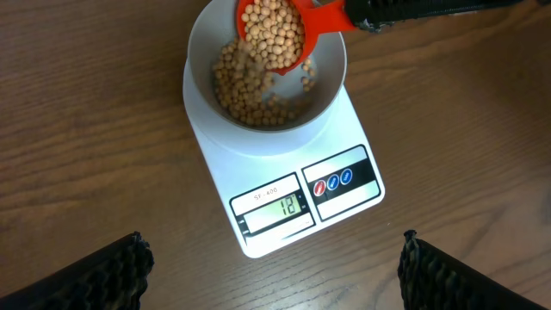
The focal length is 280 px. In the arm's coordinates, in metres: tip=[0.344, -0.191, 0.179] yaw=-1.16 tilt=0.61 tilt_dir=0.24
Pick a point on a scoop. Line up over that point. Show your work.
Scoop: pixel (325, 20)
Spot straight below the gripper: (255, 217)
Offset right in the image: about 0.037 m
Offset up in the image: about 0.130 m
Image right, in the arm's axes = (cos(yaw), sin(yaw)) = (cos(-1.16), sin(-1.16)) = (0.399, -0.917)
Image up, in the arm's axes = (-sin(yaw), cos(yaw)) = (0.917, 0.399)
Move = offset right * image right + offset up * image up = 0.037 * (0.399, -0.917) + 0.130 * (0.917, 0.399) = (0.134, 0.018) m
New position = tip + move = (0.344, -0.191) + (0.134, 0.018) = (0.478, -0.173) m
Distance to move = sqrt(0.134^2 + 0.018^2) = 0.135 m
Lined up to begin with (within 0.02 m)? 0.135 >= 0.02, so no
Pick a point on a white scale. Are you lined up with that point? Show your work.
White scale: pixel (297, 176)
Spot straight below the gripper: (255, 217)
Offset right in the image: about 0.039 m
Offset up in the image: about 0.039 m
Image right, in the arm's axes = (cos(yaw), sin(yaw)) = (cos(-1.16), sin(-1.16)) = (0.399, -0.917)
Image up, in the arm's axes = (-sin(yaw), cos(yaw)) = (0.917, 0.399)
Move = offset right * image right + offset up * image up = 0.039 * (0.399, -0.917) + 0.039 * (0.917, 0.399) = (0.051, -0.020) m
New position = tip + move = (0.344, -0.191) + (0.051, -0.020) = (0.395, -0.211) m
Distance to move = sqrt(0.051^2 + (-0.020)^2) = 0.055 m
Lined up (within 0.02 m)? 0.055 >= 0.02, so no
